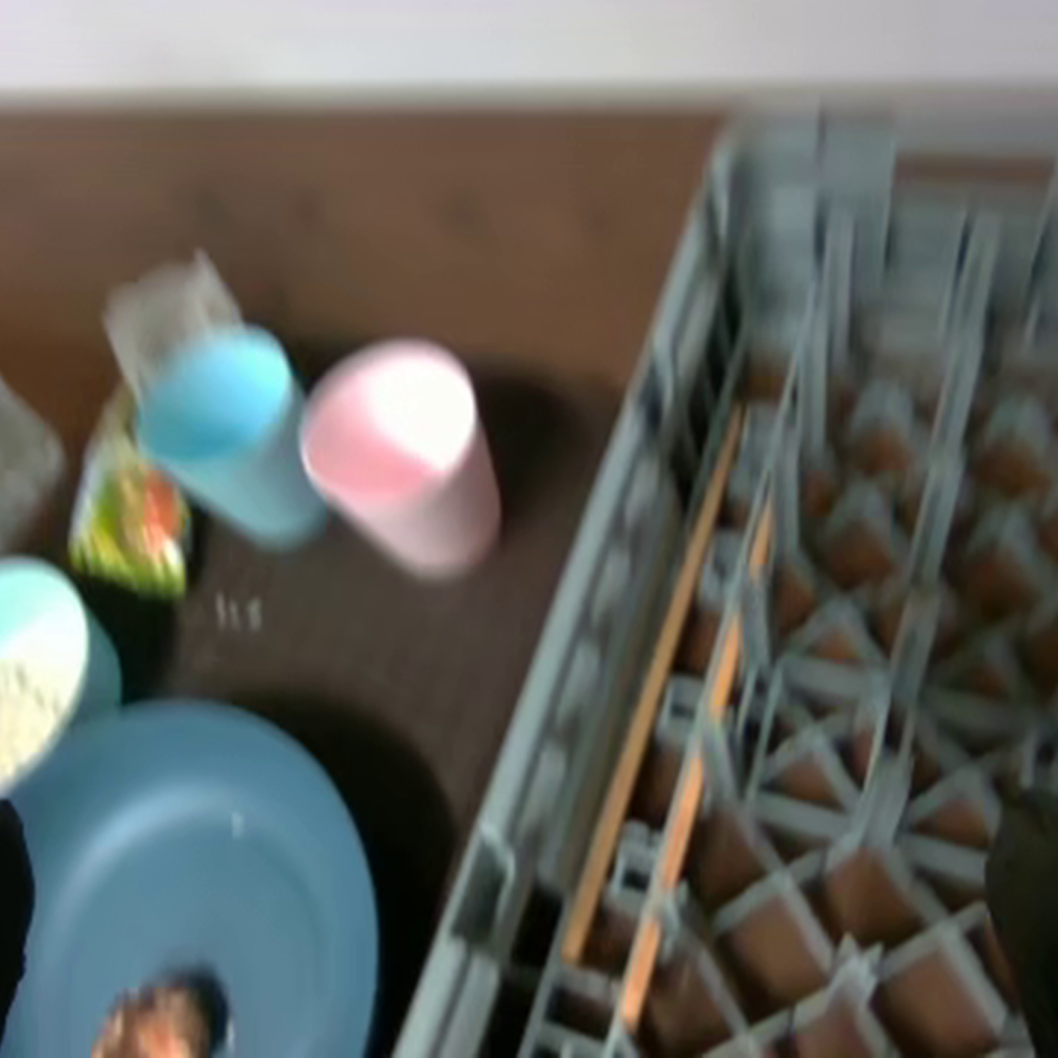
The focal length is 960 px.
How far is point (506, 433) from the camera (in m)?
0.483
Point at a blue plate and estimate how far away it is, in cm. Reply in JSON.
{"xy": [192, 836], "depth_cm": 41.3}
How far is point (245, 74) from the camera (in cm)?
68.8
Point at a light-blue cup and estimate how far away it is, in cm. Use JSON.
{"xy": [224, 401], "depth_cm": 45.4}
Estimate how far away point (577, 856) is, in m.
0.351
